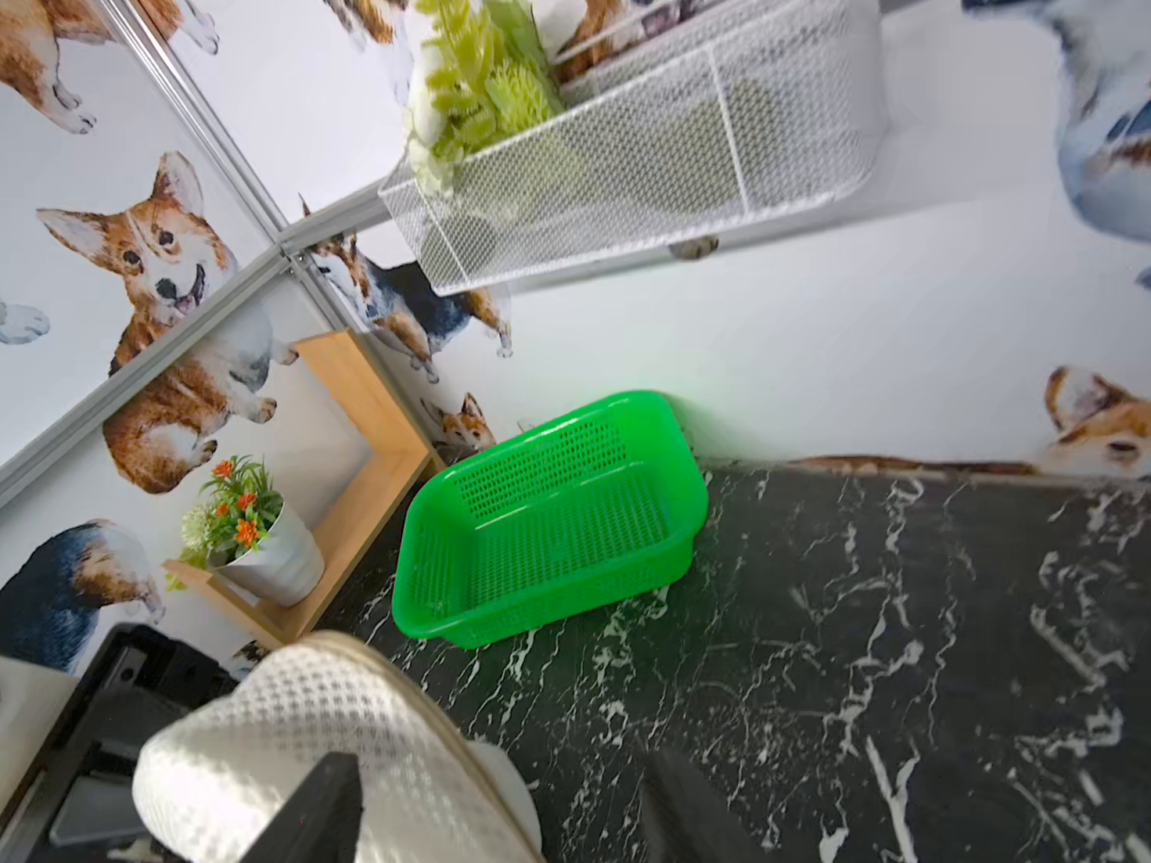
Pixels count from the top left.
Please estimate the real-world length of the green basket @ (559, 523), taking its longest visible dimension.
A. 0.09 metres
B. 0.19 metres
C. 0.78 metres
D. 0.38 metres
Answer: D. 0.38 metres
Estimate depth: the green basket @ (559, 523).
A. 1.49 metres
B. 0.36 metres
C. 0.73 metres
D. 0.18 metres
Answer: C. 0.73 metres
